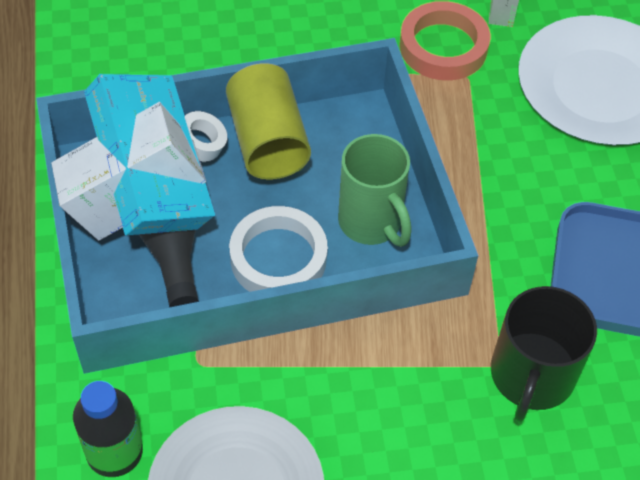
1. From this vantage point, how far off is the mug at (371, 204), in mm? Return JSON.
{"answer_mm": 1178}
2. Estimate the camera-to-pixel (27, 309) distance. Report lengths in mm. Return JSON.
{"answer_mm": 2260}
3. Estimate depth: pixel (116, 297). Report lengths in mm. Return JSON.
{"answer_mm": 1196}
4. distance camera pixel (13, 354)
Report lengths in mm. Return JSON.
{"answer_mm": 2205}
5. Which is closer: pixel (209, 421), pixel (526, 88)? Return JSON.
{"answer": "pixel (209, 421)"}
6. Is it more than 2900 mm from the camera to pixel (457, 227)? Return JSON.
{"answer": false}
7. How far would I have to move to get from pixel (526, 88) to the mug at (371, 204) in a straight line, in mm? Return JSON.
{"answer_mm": 289}
